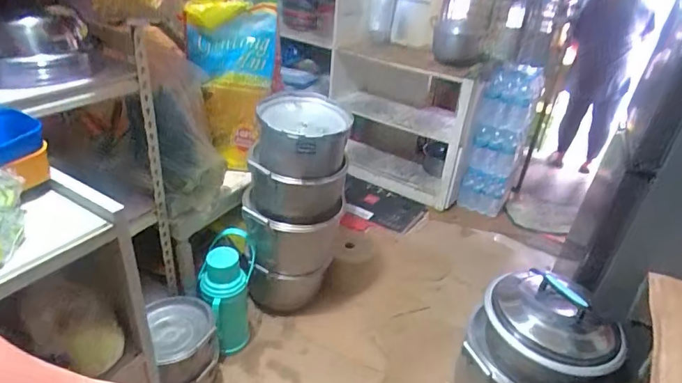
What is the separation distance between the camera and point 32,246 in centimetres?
132.5

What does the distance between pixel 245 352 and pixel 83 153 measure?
0.872 meters

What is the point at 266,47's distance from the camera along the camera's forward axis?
1613 millimetres

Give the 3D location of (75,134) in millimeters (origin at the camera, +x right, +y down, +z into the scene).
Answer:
(-856, -183, 1432)

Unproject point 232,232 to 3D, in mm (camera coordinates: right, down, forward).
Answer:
(-394, 151, 1615)

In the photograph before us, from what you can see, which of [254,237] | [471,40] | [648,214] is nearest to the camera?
[648,214]

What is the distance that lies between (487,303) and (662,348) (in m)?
0.434

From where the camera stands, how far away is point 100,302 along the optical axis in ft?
3.002

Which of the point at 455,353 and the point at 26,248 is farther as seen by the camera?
the point at 455,353

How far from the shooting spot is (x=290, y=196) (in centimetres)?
146.2

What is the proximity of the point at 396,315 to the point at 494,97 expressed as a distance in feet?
4.072

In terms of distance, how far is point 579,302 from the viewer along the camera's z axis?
1.231 m

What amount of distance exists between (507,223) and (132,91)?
79.76 inches

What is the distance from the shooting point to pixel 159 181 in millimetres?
1389

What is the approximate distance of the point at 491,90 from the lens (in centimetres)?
222.4

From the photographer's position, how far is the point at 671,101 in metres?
1.161

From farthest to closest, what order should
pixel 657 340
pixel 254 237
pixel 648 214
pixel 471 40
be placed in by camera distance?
pixel 471 40
pixel 254 237
pixel 648 214
pixel 657 340

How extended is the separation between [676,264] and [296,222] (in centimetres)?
117.5

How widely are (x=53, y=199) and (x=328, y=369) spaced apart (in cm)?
103.0

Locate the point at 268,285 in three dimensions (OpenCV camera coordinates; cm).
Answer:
(-27.7, 35.6, 168.5)

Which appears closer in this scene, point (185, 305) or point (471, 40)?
point (185, 305)

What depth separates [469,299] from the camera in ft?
6.360

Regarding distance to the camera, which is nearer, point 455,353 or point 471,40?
point 455,353
